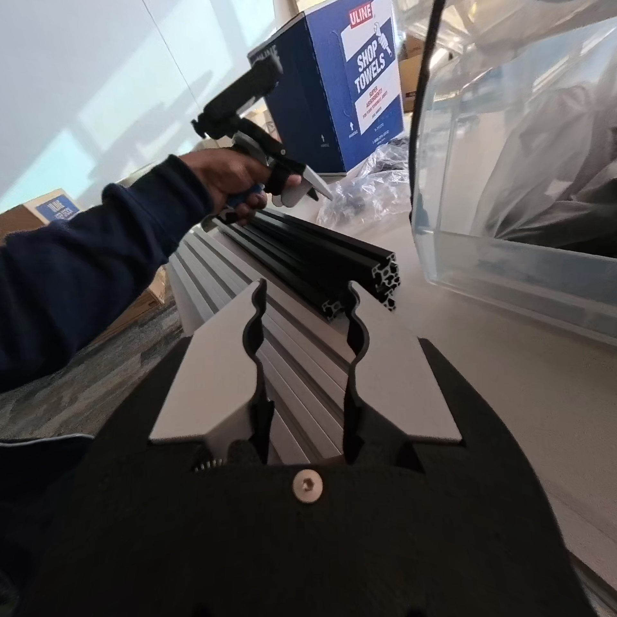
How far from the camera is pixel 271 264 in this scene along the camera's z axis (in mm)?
378

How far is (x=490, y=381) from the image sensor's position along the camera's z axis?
0.191 m

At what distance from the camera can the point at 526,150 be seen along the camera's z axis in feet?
0.604

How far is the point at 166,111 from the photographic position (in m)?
2.704

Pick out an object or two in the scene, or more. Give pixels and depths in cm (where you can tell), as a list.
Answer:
- clear bin (500, 267)
- black rails (320, 263): 32.6 cm

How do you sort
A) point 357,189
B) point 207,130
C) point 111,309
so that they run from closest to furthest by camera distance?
1. point 111,309
2. point 207,130
3. point 357,189

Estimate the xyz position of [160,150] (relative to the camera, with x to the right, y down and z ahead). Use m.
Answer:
(-1.609, -1.710, 2.808)

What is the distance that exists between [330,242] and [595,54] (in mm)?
241

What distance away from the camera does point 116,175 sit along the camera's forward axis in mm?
2713

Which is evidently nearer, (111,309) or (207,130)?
(111,309)

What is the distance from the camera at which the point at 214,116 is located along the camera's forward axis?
1.016 feet

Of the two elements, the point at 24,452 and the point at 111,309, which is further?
the point at 111,309

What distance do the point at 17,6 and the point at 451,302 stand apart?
378.1cm

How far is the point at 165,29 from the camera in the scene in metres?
2.459

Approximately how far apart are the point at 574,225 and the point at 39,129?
3.695 meters

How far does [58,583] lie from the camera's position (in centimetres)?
4.1

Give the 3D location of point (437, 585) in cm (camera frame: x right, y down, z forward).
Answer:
(2.0, 4.3, 4.0)

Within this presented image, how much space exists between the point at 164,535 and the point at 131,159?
3.618 m
